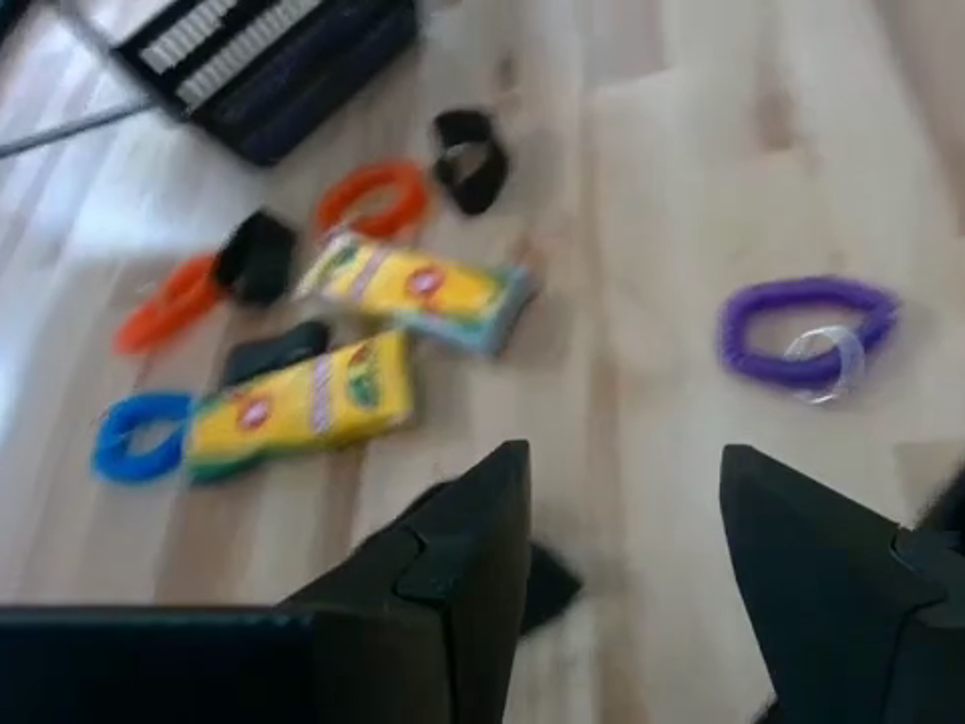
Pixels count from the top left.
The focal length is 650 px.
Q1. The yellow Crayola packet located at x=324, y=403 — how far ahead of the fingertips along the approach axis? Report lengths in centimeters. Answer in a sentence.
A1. Along the gripper's pointing direction, the yellow Crayola packet located at x=324, y=403 lies ahead of the fingertips by 12.7 cm.

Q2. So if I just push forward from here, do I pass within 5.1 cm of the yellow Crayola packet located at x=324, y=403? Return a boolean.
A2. false

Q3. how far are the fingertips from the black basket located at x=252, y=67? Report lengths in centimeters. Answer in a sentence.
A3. The distance separating the black basket located at x=252, y=67 from the fingertips is 30.4 cm.

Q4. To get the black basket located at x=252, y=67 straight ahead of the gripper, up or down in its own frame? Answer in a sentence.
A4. To aim directly at the black basket located at x=252, y=67, the end effector must shift, in its own frame, up.

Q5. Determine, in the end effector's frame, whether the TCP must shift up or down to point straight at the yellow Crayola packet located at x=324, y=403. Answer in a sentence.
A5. To aim directly at the yellow Crayola packet located at x=324, y=403, the end effector must shift, in its own frame, down.

